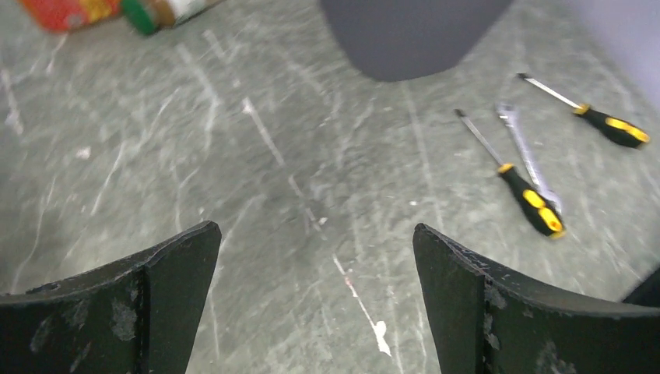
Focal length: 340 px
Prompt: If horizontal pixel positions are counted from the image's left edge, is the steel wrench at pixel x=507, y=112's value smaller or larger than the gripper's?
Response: Larger.

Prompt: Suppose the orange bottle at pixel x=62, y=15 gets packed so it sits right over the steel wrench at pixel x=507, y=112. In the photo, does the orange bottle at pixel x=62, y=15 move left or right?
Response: Right.

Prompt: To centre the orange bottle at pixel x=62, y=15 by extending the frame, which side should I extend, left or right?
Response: Left.

